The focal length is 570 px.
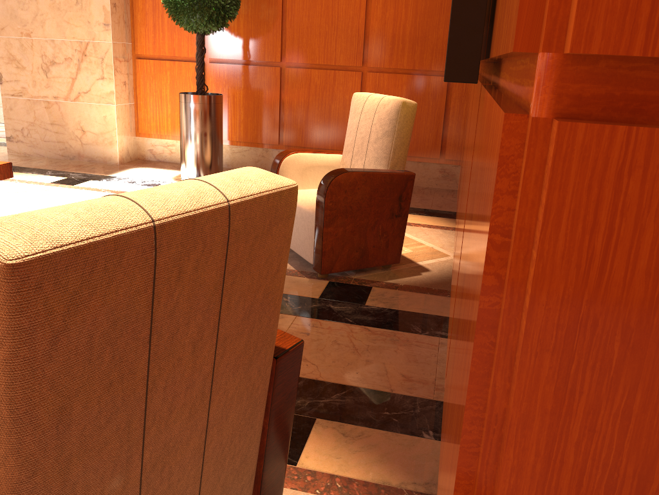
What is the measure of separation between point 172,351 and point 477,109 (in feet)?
2.74

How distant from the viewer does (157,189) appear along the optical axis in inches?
32.3

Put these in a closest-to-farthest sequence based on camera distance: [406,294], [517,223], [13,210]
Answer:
[517,223] < [406,294] < [13,210]

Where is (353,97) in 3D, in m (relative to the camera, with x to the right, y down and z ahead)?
(0.15, -0.78, 3.53)

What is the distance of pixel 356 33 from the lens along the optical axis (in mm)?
5278

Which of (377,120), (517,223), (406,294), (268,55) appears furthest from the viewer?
(268,55)

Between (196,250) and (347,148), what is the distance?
9.02 ft

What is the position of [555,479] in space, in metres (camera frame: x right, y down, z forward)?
(0.20, 0.23, 0.51)

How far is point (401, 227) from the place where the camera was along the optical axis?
3.22m

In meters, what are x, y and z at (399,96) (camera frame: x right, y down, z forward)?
(0.66, -1.20, 5.34)

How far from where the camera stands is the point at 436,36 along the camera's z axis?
16.8 ft

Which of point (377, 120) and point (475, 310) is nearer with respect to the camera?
point (475, 310)

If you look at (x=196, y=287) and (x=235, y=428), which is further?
(x=235, y=428)

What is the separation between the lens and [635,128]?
0.42 m

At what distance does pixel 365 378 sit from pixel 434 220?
7.90 ft

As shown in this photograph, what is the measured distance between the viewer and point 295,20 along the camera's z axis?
5373 millimetres

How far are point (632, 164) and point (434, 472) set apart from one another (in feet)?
4.85

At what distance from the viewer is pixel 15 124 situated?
236 inches

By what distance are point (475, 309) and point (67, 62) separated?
602cm

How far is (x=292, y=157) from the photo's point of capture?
11.4 feet

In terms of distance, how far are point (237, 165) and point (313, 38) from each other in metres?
1.50

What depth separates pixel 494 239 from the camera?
1.69 feet

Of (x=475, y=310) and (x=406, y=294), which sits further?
(x=406, y=294)
